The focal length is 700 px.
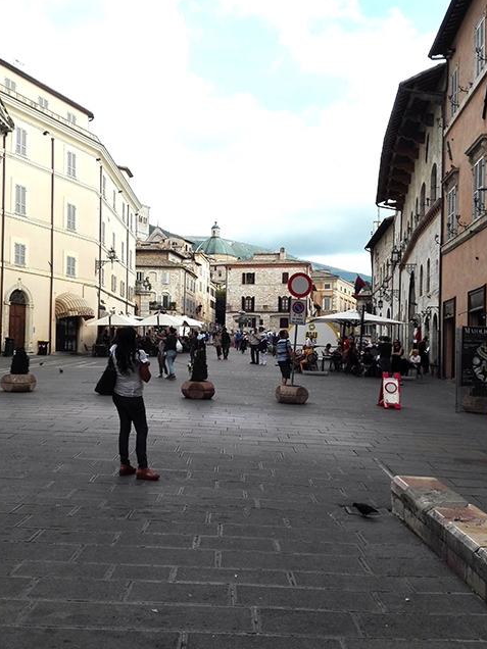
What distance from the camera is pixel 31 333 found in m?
40.9

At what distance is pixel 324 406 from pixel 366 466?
6954 mm

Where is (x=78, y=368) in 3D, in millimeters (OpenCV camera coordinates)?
(-6371, 1715, 26744)

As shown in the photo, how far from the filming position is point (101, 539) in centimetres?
493

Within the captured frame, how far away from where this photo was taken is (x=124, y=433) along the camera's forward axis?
7317 mm

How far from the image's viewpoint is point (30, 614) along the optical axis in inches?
139

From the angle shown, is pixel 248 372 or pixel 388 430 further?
pixel 248 372

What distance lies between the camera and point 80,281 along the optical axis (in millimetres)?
46262

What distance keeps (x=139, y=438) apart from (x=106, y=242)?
4593 centimetres

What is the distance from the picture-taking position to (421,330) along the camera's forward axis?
30367mm

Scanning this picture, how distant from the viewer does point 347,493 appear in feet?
22.2

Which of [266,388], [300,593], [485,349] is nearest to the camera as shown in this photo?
[300,593]

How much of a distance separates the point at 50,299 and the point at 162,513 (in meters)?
38.9

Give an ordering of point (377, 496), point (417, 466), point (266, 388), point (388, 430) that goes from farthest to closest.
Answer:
point (266, 388) → point (388, 430) → point (417, 466) → point (377, 496)

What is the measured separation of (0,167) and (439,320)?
26039 mm

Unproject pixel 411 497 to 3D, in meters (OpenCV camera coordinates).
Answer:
(1.32, 1.36, 5.46)

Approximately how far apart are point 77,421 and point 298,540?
22.9ft

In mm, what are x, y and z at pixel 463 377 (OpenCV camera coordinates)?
(4598, 1107, 14693)

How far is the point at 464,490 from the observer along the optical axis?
705cm

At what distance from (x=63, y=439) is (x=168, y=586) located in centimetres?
582

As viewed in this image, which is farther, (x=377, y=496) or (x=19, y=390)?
(x=19, y=390)

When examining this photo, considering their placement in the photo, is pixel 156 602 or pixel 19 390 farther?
pixel 19 390

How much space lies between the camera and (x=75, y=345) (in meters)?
45.9
